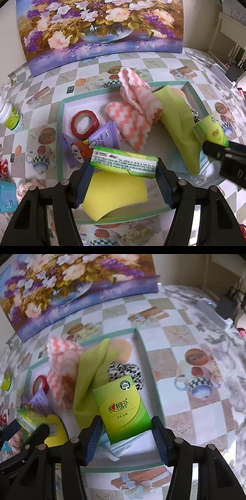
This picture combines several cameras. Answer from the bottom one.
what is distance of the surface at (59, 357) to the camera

around 17.9cm

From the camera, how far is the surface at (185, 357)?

around 19.3cm

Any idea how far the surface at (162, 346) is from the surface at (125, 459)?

around 21.1cm

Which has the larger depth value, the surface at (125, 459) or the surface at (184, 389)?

the surface at (184, 389)

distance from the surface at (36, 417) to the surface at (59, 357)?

around 10.5cm

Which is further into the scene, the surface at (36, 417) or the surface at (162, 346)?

the surface at (162, 346)

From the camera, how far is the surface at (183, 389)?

around 17.2cm

